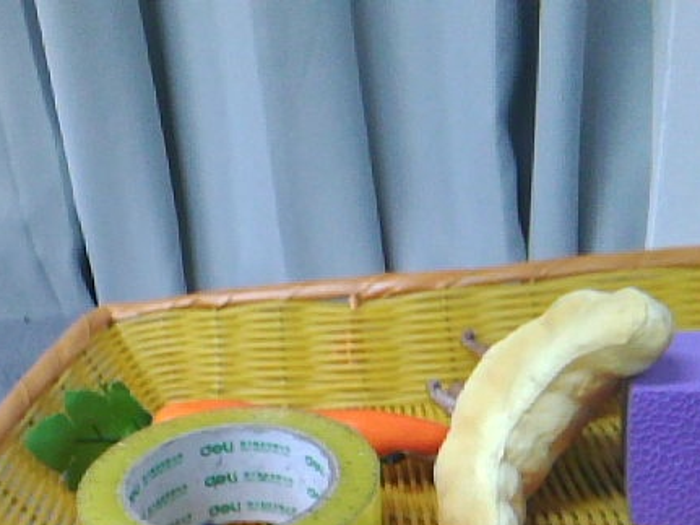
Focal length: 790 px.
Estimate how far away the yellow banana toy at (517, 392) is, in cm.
32.9
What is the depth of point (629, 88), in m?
0.540
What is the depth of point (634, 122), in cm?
54.6
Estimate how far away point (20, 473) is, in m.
0.333
